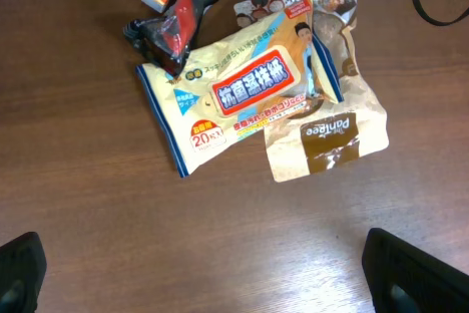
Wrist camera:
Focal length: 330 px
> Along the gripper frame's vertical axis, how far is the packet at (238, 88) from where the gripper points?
down by 0.042 m
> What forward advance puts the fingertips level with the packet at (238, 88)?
about 0.273 m
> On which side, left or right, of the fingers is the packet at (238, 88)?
right
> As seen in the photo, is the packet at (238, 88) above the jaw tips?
yes
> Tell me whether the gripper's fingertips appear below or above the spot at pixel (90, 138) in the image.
below
